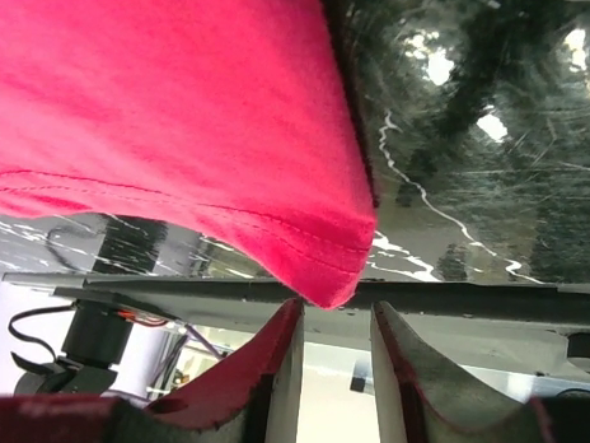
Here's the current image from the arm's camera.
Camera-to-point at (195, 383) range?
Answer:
0.089 m
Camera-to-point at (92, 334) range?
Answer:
0.544 m
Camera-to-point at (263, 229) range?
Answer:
0.139 m
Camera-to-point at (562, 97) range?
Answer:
0.065 m
